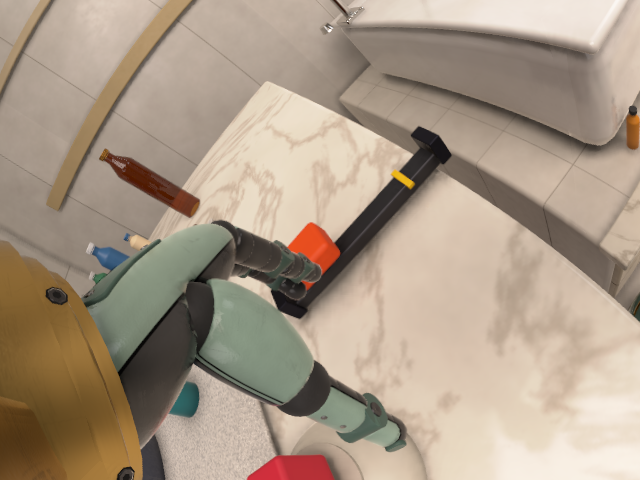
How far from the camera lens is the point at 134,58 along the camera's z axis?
1.309 meters

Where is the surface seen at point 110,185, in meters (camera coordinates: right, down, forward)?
(-1.249, -0.325, 1.655)

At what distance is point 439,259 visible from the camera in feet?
0.963

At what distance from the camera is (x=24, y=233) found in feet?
4.996

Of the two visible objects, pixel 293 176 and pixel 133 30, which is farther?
pixel 133 30

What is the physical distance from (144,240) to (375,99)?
1338 millimetres

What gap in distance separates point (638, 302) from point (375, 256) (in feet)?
2.895

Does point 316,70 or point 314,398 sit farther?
point 316,70

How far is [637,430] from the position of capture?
4.52 inches

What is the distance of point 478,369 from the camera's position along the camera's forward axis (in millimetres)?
223

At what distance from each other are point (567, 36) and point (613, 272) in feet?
2.157

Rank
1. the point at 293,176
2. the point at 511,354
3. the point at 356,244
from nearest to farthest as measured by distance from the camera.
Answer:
the point at 511,354, the point at 356,244, the point at 293,176

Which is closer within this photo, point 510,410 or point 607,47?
point 510,410

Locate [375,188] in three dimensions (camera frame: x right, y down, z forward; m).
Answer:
(0.069, -0.064, 0.398)

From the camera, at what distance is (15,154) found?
1276 millimetres

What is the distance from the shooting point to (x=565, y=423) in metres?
0.156

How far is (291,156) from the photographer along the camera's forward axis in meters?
0.590

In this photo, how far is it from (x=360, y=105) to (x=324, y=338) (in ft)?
5.245

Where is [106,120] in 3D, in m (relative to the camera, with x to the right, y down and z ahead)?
(-1.179, -0.660, 1.455)

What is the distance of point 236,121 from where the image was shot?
974 millimetres

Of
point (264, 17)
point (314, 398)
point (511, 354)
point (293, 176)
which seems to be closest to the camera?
point (314, 398)

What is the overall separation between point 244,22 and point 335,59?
0.592 m

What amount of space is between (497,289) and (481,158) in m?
0.927
